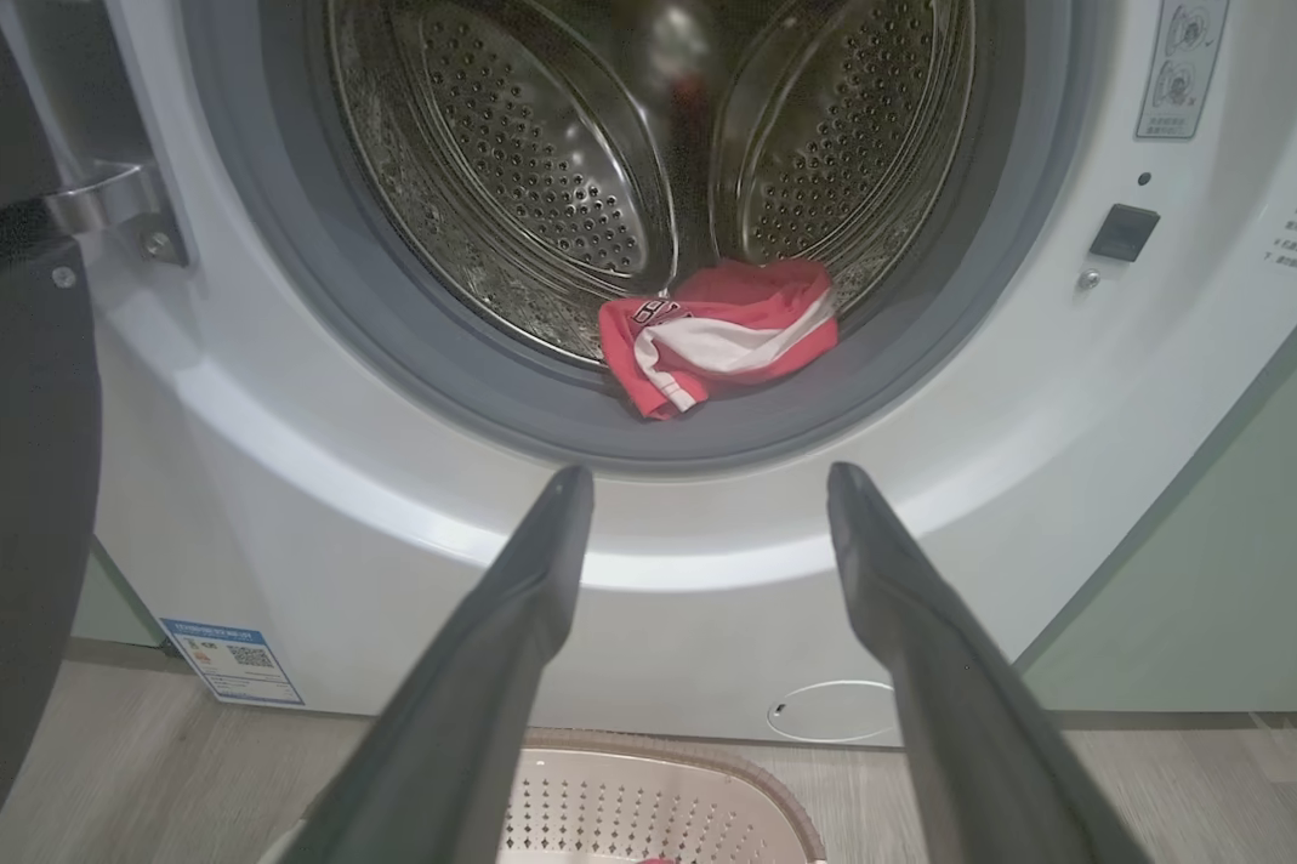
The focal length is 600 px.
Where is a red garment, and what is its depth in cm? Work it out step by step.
Position in the image: (746, 325)
Edges: (611, 369), (832, 294)
Size in the image = √((832 − 611)² + (369 − 294)²) = 233 px
Real size ≈ 14.2 cm
Distance from the camera = focal length × real size ÷ size in the image = 600 × 14.2 ÷ 233 = 36.6 cm
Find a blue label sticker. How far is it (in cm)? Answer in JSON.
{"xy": [228, 653], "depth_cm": 43.0}
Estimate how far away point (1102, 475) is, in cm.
33.1
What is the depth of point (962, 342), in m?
0.301
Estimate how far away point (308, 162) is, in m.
0.248
